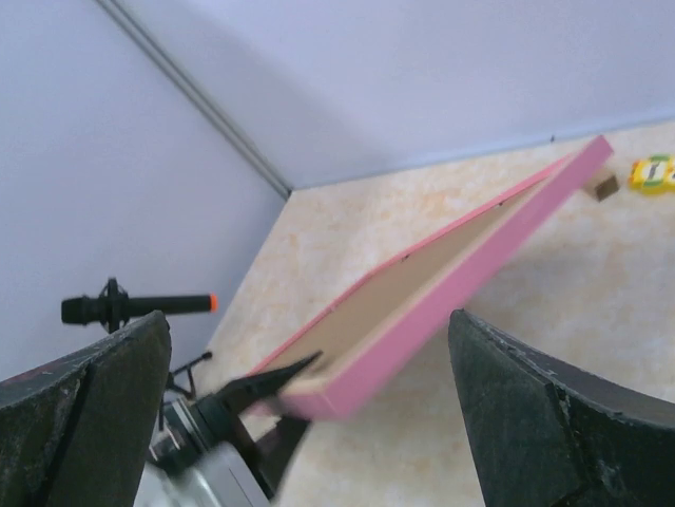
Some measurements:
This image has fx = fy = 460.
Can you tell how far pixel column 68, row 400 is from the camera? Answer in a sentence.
Pixel column 68, row 400 sits 8.4 cm from the camera.
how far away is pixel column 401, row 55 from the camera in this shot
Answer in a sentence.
Pixel column 401, row 55 appears at a camera distance of 74.5 cm.
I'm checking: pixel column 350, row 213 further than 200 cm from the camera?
No
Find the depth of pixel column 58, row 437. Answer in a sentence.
Along the camera's viewing axis, pixel column 58, row 437 is 8.1 cm out.
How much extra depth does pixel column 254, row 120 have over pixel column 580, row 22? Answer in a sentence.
Subtracting the depth of pixel column 580, row 22 from that of pixel column 254, row 120 gives 41.9 cm.
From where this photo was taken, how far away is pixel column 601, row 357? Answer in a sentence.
The distance from the camera to pixel column 601, row 357 is 50.0 cm.
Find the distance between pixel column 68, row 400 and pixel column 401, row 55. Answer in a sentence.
The vector from pixel column 68, row 400 to pixel column 401, row 55 has a length of 76.3 cm.
